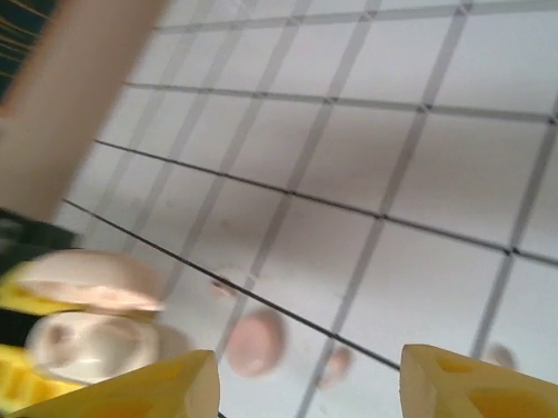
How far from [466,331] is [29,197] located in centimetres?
66.8

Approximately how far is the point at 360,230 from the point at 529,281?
12.8cm

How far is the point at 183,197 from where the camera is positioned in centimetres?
50.4

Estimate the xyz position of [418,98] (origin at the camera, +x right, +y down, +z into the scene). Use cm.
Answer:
(11.9, -9.4, 36.9)

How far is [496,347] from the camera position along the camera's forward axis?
0.267m

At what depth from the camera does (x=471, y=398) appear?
0.066 meters

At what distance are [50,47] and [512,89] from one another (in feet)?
2.144

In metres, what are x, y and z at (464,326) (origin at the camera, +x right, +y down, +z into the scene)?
(0.122, 0.077, 0.283)

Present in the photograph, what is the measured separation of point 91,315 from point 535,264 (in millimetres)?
257

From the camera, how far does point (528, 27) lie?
0.334m

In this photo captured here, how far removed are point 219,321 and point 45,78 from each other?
0.511 meters

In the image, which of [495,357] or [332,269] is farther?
[332,269]

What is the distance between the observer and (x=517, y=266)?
27.7 centimetres

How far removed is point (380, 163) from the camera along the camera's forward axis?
0.367m

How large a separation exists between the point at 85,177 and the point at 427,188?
1.693 ft

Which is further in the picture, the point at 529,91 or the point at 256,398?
the point at 256,398

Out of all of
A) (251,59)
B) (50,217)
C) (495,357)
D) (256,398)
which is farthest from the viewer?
(50,217)

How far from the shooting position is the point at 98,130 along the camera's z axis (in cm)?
68.8

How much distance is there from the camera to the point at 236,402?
36.3cm

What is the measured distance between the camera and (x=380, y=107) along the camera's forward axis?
389mm

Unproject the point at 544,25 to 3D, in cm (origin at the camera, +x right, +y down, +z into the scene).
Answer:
(20.4, -14.2, 32.6)

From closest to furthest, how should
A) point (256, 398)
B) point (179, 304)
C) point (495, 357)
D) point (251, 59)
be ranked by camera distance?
point (495, 357), point (256, 398), point (179, 304), point (251, 59)

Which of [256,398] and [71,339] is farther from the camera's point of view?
[256,398]
